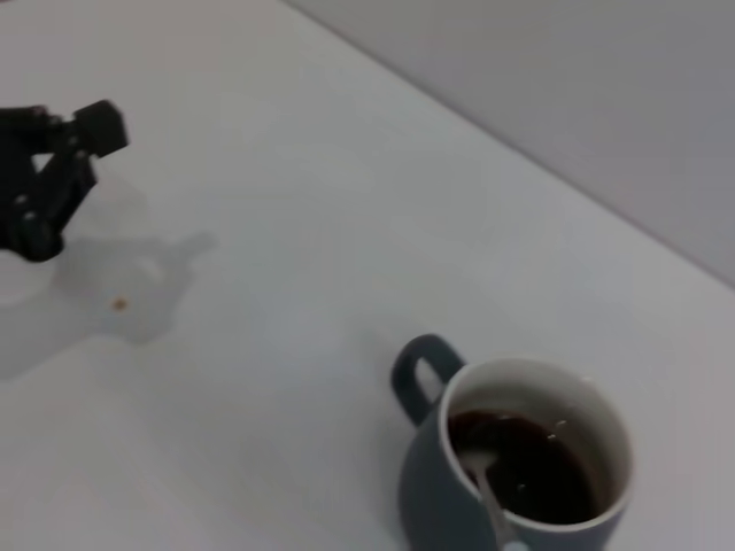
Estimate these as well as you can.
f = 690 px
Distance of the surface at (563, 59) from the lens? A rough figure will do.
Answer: 462 mm.
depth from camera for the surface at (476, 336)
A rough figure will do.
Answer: 408 mm.
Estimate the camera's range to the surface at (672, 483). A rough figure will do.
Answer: 362 mm.
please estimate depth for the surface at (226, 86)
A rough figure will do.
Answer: 542 mm.
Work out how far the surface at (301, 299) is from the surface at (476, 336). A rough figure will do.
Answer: 105 mm.
